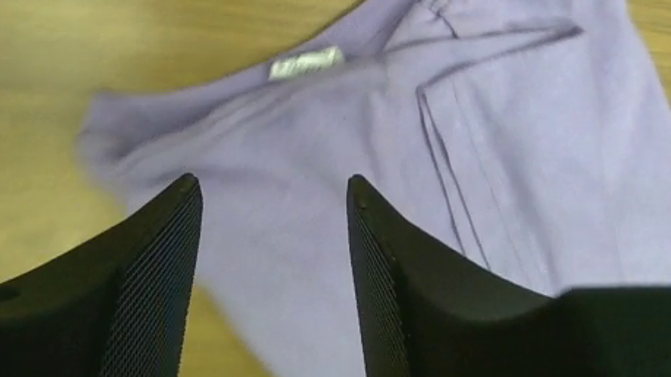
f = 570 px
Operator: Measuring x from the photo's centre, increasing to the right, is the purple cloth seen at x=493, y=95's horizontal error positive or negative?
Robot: positive
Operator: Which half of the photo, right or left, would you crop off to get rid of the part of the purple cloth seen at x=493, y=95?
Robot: right
